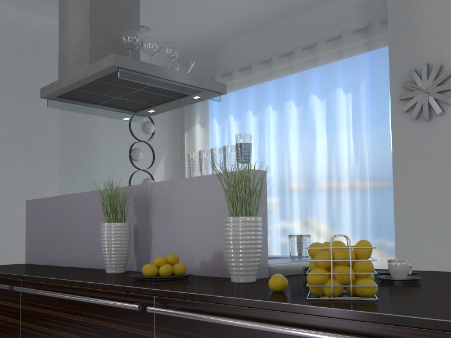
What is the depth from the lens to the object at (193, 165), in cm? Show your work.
Opposite edges: (193, 151), (194, 176)
True span across the view ≈ 11.6 cm
Apparent span = √((194 − 193)² + (176 − 151)²) = 25 px
Focal length ≈ 510 px
Depth = focal length × true span ÷ apparent span = 510 × 11.6 ÷ 25 = 236.6 cm
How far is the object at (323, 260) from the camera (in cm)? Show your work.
Opposite edges: (327, 251), (327, 270)
True span across the view ≈ 5.5 cm
Apparent span = 270 − 251 = 19 px
Depth = focal length × true span ÷ apparent span = 510 × 5.5 ÷ 19 = 147.6 cm
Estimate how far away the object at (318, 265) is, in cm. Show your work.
Opposite edges: (309, 265), (330, 265)
True span across the view ≈ 6.3 cm
Apparent span = 330 − 309 = 21 px
Depth = focal length × true span ÷ apparent span = 510 × 6.3 ÷ 21 = 153.0 cm
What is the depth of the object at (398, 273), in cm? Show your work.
Opposite edges: (378, 277), (421, 277)
True span across the view ≈ 15.8 cm
Apparent span = 421 − 378 = 43 px
Depth = focal length × true span ÷ apparent span = 510 × 15.8 ÷ 43 = 187.4 cm
